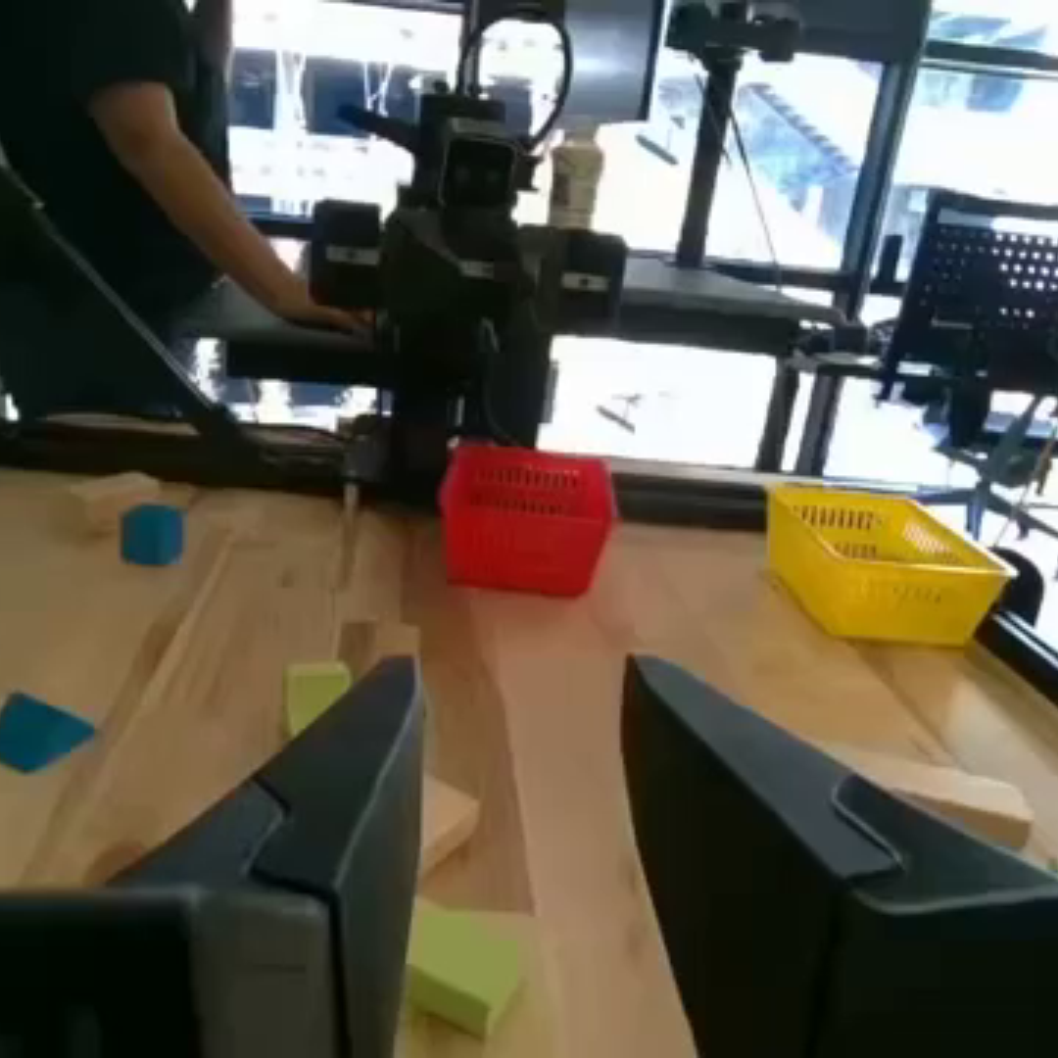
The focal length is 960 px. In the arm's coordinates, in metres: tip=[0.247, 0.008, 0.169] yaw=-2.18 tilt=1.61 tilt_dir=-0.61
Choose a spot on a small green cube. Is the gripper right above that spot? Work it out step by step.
Small green cube: pixel (465, 959)
Spot straight below the gripper: below the picture
Gap right in the picture ≈ 0.016 m
Gap up in the picture ≈ 0.148 m
Picture right, in the arm's axes = (cos(yaw), sin(yaw)) = (cos(-2.18), sin(-2.18)) = (-0.572, -0.820)
Picture up, in the arm's axes = (-sin(yaw), cos(yaw)) = (0.820, -0.572)
Move = gap right · picture right + gap up · picture up = 0.016 · (-0.572, -0.820) + 0.148 · (0.820, -0.572) = (0.112, -0.098) m
Target = tip + move = (0.247, 0.008) + (0.112, -0.098) = (0.359, -0.090) m
Distance to move = √(0.112² + (-0.098)²) = 0.149 m
Lined up (within 0.02 m)? 0.149 ≥ 0.02, so no
